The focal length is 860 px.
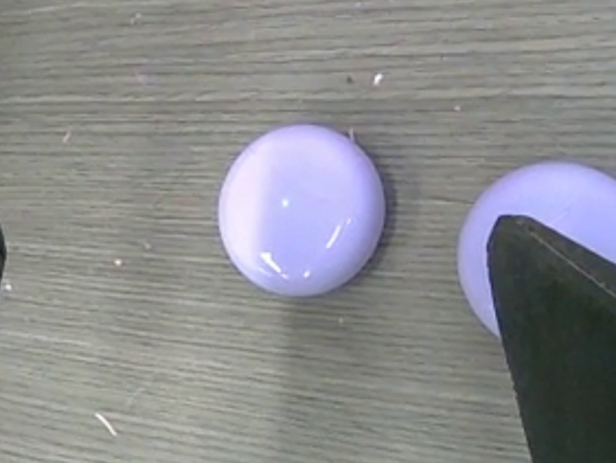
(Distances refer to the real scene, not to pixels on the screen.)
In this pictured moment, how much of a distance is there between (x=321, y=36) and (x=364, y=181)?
5.8cm

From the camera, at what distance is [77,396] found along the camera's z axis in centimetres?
28.0

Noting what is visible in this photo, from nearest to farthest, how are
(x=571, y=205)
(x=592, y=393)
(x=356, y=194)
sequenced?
(x=592, y=393), (x=571, y=205), (x=356, y=194)

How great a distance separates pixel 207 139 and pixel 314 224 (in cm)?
5.9

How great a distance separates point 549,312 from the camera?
0.124 metres

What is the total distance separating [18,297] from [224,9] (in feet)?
0.397

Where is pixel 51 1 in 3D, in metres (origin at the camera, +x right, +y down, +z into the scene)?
(-0.096, -0.086, 0.310)

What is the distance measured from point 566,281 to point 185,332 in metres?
0.171

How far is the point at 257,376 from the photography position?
0.854ft

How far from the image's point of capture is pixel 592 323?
0.109m

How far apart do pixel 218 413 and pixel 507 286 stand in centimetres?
14.0

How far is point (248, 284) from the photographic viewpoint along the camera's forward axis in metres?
0.265

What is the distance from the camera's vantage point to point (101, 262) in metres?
0.284

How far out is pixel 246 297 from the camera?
0.869ft

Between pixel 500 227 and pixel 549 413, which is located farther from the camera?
pixel 500 227

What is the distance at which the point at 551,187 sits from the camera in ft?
0.721

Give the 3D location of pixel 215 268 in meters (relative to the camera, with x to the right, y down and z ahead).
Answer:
(-0.029, 0.011, 0.270)

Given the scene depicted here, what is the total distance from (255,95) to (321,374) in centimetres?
8.9

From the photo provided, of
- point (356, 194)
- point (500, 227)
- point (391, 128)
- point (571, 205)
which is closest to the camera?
point (500, 227)

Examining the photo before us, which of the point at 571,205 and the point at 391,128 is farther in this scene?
the point at 391,128

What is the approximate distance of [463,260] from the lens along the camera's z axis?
0.230m

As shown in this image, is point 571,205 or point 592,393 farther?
point 571,205

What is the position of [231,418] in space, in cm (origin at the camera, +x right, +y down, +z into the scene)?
(-2.3, 5.4, 26.1)
